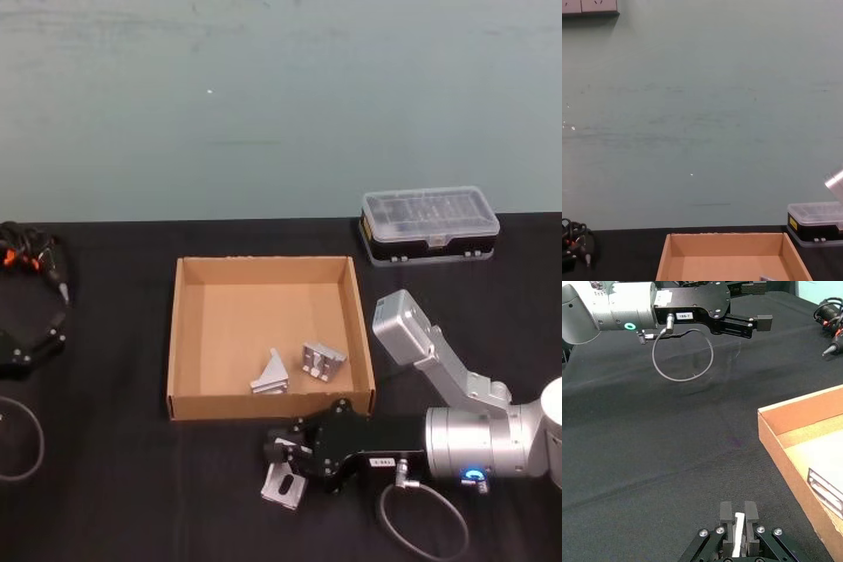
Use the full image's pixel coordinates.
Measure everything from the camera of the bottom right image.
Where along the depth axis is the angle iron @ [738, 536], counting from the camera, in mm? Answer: roughly 138 millimeters
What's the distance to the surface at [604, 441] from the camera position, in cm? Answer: roughly 31.1 centimeters
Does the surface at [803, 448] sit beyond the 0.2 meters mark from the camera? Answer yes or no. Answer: yes
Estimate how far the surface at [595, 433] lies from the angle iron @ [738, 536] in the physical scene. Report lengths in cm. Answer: roughly 25.4 centimeters
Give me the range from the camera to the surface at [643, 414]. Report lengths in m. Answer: roughly 0.341 meters
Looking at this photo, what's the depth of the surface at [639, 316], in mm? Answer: roughly 312 millimeters
